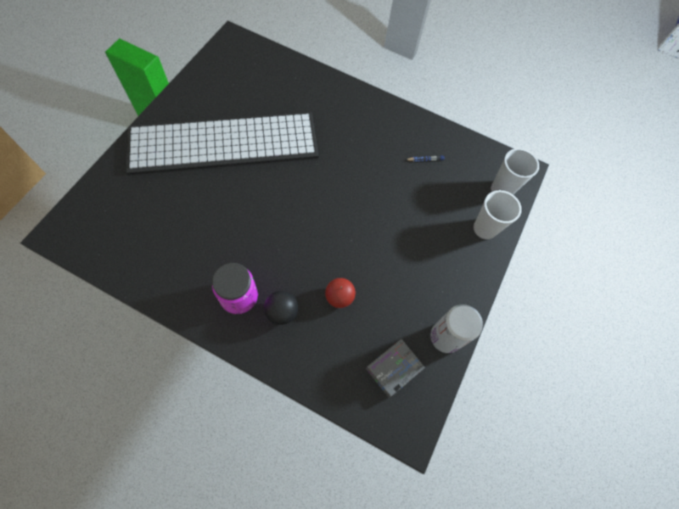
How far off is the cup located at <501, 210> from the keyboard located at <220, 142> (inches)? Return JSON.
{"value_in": 25.8}
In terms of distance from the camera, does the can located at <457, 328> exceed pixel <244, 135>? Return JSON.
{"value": false}
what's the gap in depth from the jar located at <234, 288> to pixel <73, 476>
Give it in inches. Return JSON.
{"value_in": 26.7}
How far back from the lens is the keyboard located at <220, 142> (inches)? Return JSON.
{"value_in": 41.1}
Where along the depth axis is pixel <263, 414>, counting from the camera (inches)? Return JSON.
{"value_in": 63.5}
